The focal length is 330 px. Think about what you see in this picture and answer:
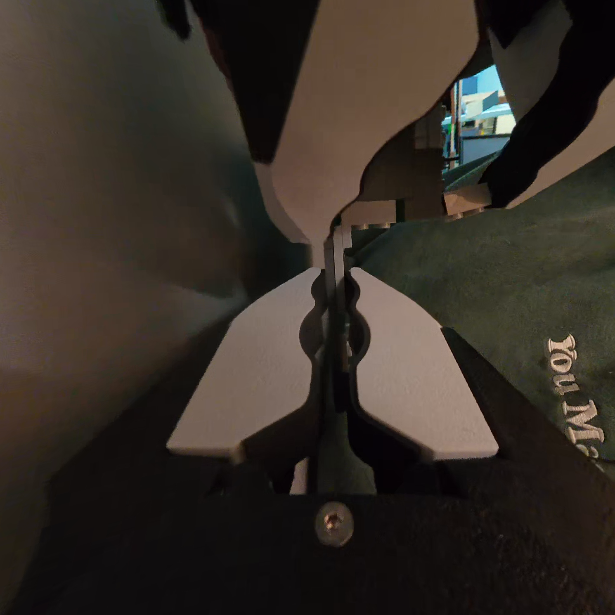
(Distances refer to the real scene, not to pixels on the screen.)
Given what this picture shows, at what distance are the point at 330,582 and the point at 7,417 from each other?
8.6 centimetres

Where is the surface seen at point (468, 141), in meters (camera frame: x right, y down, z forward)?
(1.347, -1.380, 2.574)

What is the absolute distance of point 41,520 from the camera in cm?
9.6

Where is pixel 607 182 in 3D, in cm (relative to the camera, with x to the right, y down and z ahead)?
(19.3, -8.0, 19.1)

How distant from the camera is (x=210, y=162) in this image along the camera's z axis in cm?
14.4

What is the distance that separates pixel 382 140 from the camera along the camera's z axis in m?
0.06

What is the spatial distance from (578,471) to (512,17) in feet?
0.36

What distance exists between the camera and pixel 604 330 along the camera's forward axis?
0.18 m

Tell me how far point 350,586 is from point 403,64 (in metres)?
0.07

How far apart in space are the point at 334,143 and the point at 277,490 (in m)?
0.15

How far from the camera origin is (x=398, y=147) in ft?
0.35

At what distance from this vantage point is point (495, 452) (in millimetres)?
61

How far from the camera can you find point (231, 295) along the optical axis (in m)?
0.16

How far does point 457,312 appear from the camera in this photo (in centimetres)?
21.8

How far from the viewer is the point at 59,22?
92 millimetres

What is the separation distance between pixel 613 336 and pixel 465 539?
0.21m

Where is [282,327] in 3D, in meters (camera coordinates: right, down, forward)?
(-0.006, 0.005, 0.095)
